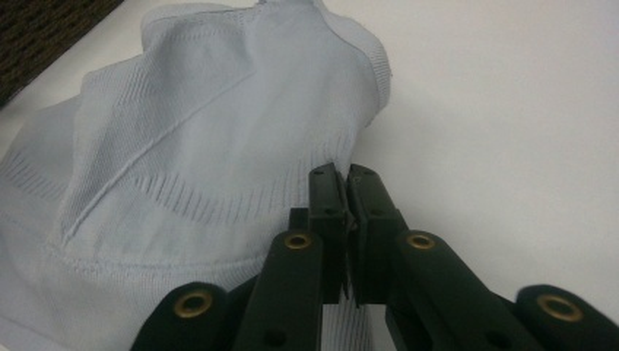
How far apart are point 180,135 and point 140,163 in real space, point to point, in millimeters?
Roughly 22 millimeters in a straight line.
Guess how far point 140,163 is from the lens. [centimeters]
Roughly 14.5 centimeters.
